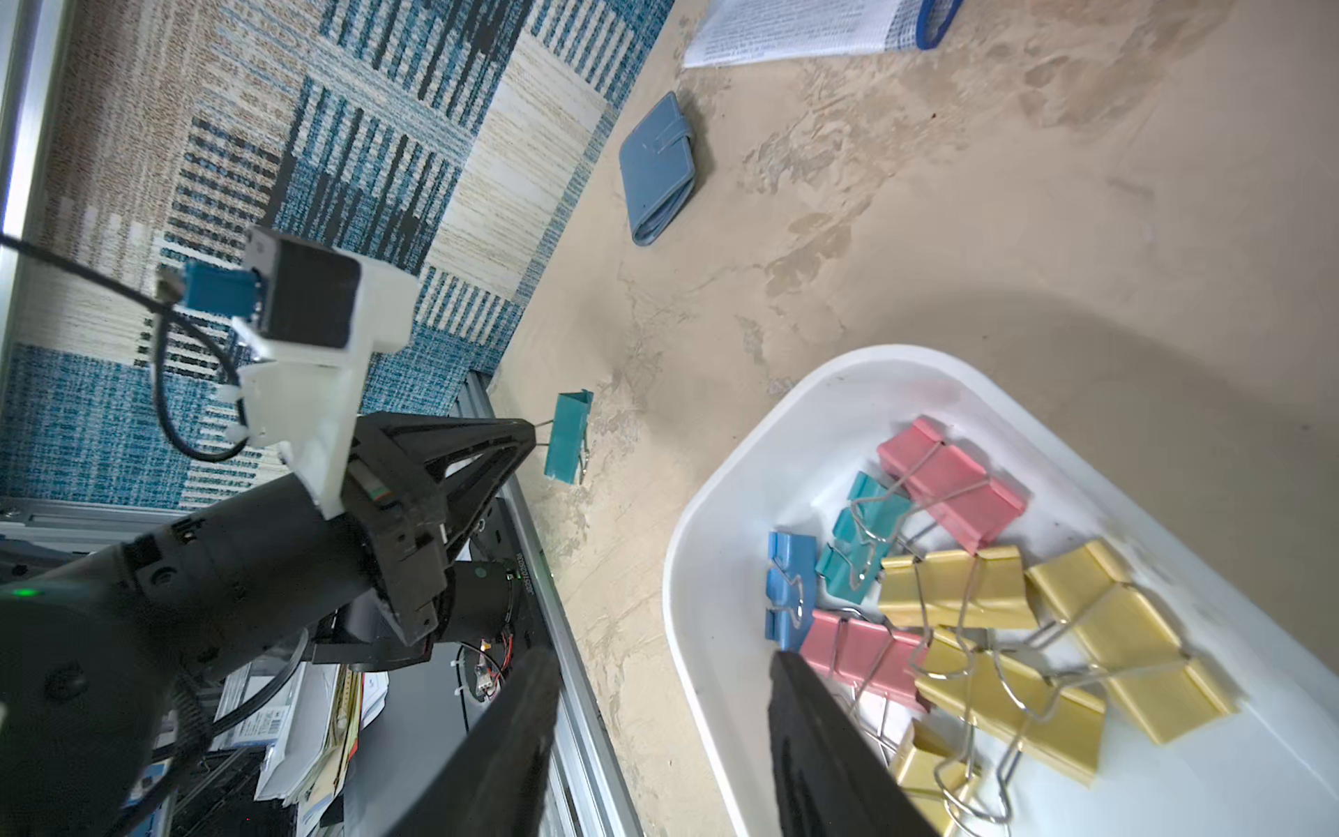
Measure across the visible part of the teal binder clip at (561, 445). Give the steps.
Actual span ≈ 4.7 cm
Edges: (559, 480), (566, 393)
Span in pixels = √((566 - 559)² + (480 - 393)²) = 87 px
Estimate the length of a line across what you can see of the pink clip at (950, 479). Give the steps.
Actual span ≈ 2.6 cm
Edges: (929, 502), (971, 458)
Span in pixels = √((971 - 929)² + (502 - 458)²) = 61 px
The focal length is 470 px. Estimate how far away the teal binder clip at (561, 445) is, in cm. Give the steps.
Depth = focal length · actual span / span in pixels = 470 · 4.7 / 87 = 25.4 cm
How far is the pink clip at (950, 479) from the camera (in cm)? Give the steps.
Depth = focal length · actual span / span in pixels = 470 · 2.6 / 61 = 20.0 cm
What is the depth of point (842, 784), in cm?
6.3
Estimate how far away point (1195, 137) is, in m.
0.173
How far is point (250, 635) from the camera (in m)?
0.153
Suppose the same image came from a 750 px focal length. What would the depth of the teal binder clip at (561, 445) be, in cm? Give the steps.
Depth = focal length · actual span / span in pixels = 750 · 4.7 / 87 = 40.5 cm
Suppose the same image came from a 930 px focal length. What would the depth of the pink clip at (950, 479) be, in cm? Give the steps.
Depth = focal length · actual span / span in pixels = 930 · 2.6 / 61 = 39.6 cm
